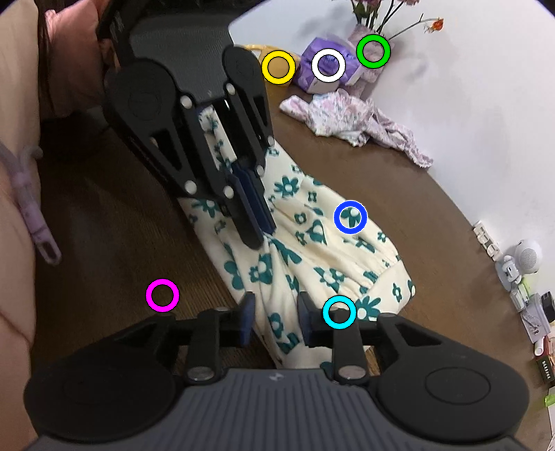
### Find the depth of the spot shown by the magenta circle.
16.4cm

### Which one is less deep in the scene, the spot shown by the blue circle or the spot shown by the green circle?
The spot shown by the blue circle

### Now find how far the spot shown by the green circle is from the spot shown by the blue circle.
57.0cm

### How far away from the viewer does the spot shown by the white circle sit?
50.4cm

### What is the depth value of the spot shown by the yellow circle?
48.8cm

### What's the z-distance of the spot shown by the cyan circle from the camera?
9.5cm

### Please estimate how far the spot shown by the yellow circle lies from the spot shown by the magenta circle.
53.1cm

